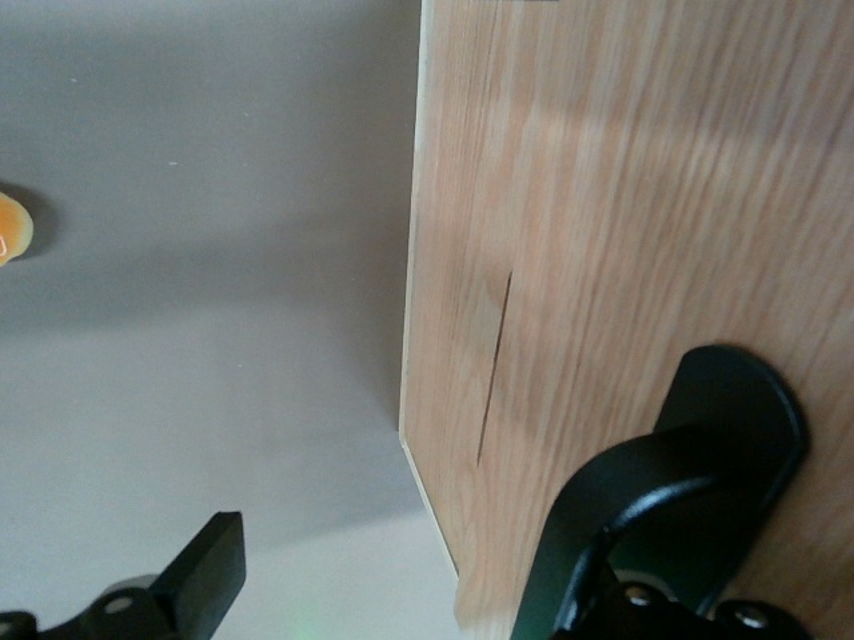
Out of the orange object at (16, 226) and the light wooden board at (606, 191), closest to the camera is the light wooden board.
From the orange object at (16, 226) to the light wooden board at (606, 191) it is 11.0 inches.
